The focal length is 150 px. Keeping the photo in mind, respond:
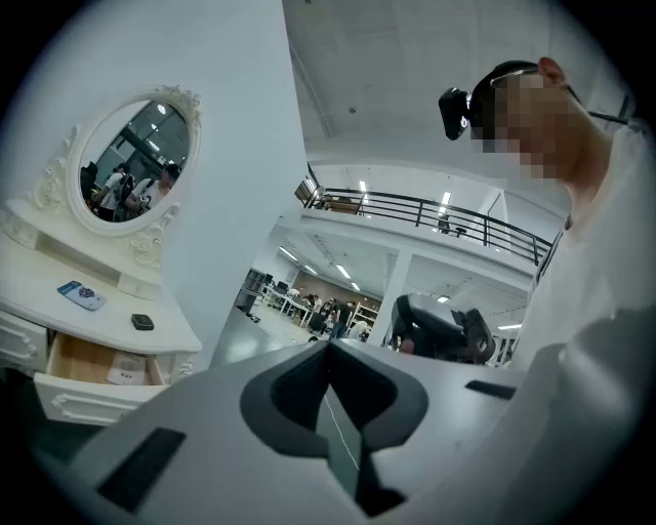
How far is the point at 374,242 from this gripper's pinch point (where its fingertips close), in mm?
2582

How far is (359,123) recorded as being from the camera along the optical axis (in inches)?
111.76

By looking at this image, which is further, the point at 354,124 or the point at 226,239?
the point at 354,124

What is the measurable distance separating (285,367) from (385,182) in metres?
4.579

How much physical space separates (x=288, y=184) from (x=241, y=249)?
0.593 metres

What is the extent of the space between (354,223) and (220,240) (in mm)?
2287

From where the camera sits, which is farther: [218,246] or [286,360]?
[218,246]

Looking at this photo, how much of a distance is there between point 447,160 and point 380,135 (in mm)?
1553

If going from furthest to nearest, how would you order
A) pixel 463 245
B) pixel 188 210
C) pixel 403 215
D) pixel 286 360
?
pixel 403 215 → pixel 463 245 → pixel 188 210 → pixel 286 360

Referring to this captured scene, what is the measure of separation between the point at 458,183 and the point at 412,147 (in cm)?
135.8

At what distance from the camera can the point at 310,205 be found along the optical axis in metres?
3.281

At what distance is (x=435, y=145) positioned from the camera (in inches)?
93.62

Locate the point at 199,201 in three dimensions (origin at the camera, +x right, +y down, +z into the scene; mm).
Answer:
(-632, -307, 613)

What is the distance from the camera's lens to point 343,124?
2977 mm

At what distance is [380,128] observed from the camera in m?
2.751

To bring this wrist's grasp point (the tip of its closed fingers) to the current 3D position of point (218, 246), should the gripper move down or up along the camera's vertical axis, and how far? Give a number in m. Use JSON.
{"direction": "up", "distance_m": 0.149}

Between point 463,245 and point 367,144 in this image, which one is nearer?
point 463,245

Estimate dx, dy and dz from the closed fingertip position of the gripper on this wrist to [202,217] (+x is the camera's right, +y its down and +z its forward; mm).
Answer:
(-643, -286, 544)

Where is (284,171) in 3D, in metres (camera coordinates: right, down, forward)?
(-0.303, -0.659, 1.001)

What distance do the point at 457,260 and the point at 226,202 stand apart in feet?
9.202

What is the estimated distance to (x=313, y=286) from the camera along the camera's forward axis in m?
4.858

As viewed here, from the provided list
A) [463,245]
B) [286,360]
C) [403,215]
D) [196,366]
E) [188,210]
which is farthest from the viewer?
[403,215]

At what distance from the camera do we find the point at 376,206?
3.001 m

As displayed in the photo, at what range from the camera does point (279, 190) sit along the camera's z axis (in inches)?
40.33

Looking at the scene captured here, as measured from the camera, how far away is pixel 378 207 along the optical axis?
2985 mm

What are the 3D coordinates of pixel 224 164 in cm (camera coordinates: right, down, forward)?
(-53.5, -52.1, 64.9)

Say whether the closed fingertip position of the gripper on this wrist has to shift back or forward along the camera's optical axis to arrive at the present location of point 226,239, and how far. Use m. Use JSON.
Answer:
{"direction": "forward", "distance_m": 0.698}
